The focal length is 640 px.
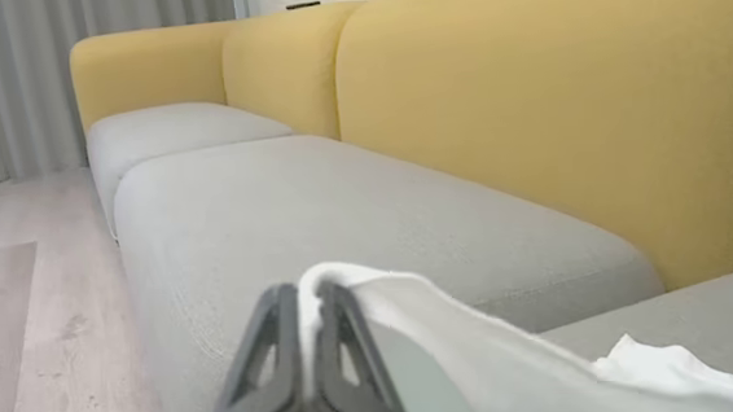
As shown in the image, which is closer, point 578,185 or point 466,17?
point 578,185

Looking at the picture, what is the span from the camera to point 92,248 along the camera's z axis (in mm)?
1976

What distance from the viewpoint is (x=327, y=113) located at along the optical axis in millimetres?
1735

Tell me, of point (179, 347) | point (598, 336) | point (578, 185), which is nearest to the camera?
point (598, 336)

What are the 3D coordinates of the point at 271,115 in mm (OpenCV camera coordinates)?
(-324, -303, 2145)

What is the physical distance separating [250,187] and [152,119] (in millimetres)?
1226

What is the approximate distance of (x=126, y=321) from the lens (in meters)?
1.442

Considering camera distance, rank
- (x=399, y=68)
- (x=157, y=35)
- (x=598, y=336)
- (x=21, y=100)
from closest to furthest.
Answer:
(x=598, y=336) < (x=399, y=68) < (x=157, y=35) < (x=21, y=100)

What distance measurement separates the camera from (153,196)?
1137 mm

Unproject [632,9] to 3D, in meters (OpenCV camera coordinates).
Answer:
(0.325, -0.240, 0.824)

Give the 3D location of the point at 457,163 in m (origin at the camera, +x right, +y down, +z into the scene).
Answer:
(0.165, -0.076, 1.194)

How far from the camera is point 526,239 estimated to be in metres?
0.766

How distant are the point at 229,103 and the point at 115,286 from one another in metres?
1.180

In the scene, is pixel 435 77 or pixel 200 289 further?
pixel 435 77

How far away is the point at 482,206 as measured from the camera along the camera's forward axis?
0.888 m

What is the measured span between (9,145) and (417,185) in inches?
113.46

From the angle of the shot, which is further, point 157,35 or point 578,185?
point 157,35

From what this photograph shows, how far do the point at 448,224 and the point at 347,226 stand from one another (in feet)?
0.420

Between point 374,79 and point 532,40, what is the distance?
53.2 centimetres

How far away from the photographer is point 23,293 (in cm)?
164.1

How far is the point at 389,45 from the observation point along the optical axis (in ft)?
4.548

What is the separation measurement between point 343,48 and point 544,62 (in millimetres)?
736

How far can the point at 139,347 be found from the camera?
1.312 m
